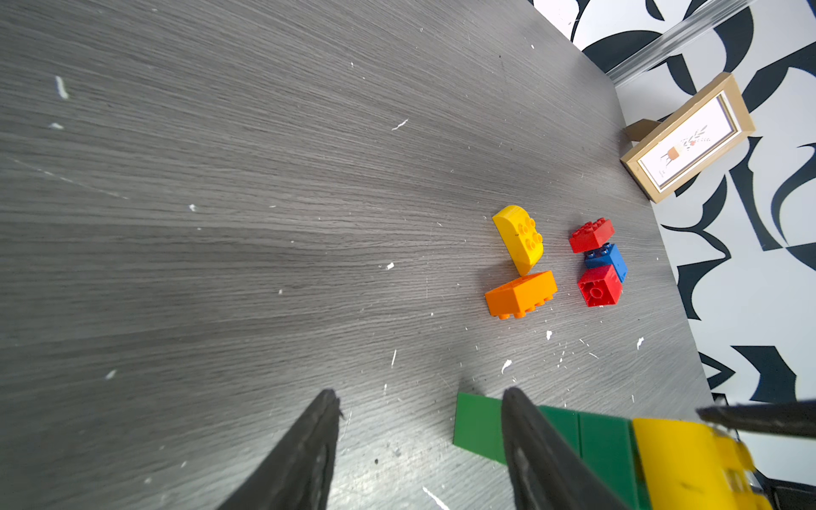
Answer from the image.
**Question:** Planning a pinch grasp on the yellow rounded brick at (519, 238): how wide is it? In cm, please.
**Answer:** About 3.5 cm across.

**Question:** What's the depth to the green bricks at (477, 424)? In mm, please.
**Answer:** It's about 185 mm away.

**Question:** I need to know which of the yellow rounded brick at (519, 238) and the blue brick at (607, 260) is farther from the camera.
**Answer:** The blue brick lies farther out.

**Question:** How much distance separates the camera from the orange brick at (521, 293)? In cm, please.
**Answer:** 22.8 cm, roughly.

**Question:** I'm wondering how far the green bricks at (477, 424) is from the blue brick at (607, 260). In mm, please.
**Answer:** They're about 280 mm apart.

